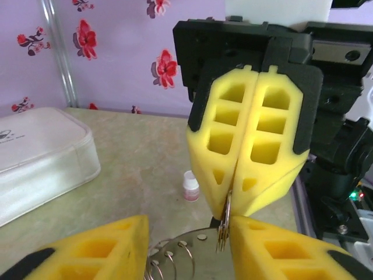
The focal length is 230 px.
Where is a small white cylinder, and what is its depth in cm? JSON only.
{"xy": [191, 187], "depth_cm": 38.7}
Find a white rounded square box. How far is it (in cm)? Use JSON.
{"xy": [34, 158], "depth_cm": 37.0}
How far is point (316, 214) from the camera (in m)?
0.367
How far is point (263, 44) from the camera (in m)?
0.114
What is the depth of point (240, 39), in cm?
11.6
